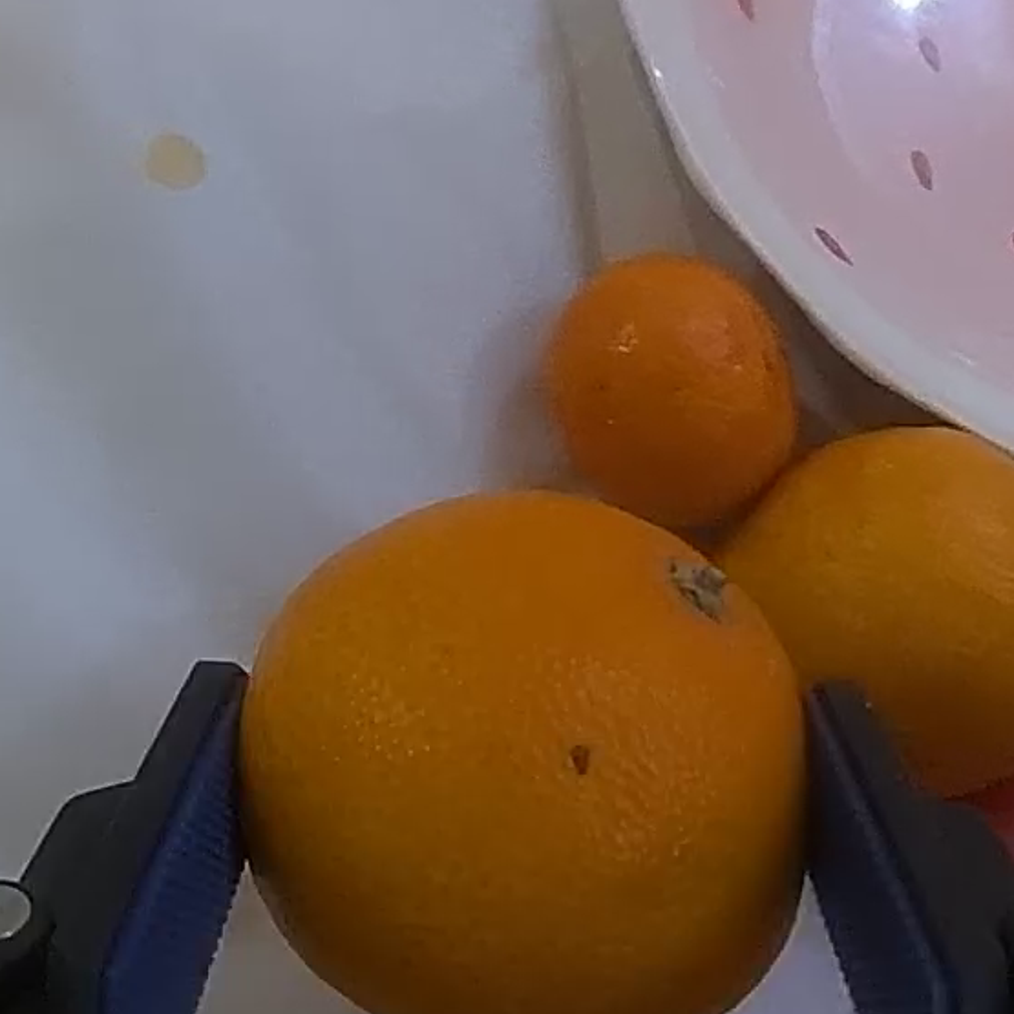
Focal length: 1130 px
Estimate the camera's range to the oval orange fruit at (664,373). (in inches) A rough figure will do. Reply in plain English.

In this image, the depth of the oval orange fruit at (664,373) is roughly 6 in.

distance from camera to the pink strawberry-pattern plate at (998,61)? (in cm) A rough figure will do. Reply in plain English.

The distance between the lens and the pink strawberry-pattern plate at (998,61) is 23 cm.

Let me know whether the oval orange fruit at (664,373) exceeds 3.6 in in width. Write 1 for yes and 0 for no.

0

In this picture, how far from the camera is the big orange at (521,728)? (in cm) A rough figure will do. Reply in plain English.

The big orange at (521,728) lies at roughly 9 cm from the camera.

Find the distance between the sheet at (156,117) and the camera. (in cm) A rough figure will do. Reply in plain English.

The sheet at (156,117) has a depth from the camera of 18 cm.

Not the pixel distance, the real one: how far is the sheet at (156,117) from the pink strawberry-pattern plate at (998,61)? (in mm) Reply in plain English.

The vector from the sheet at (156,117) to the pink strawberry-pattern plate at (998,61) has a length of 180 mm.

